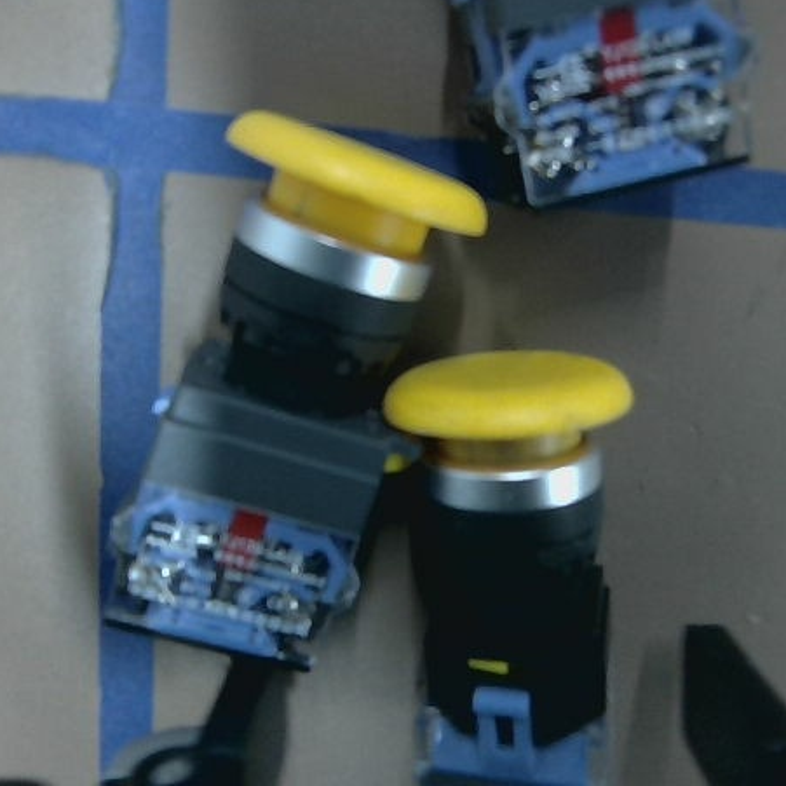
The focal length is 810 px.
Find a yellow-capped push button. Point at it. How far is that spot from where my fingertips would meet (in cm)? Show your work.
Where the fingertips would meet: pixel (478, 660), depth ≈ 16.0 cm
Yellow-capped push button: pixel (351, 192), depth ≈ 12.2 cm
Ahead = object depth - fingertip depth = 12.2 - 16.0 = -3.8 cm
Right of the fingertips ≈ -2.2 cm
Down from the fingertips ≈ -8.4 cm
Straight-line distance = √(ahead² + right² + down²) = √((-3.8)² + (-2.2)² + (-8.4)²) = 9.5 cm
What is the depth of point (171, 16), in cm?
14.7
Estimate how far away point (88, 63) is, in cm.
14.9
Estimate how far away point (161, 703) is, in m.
0.175
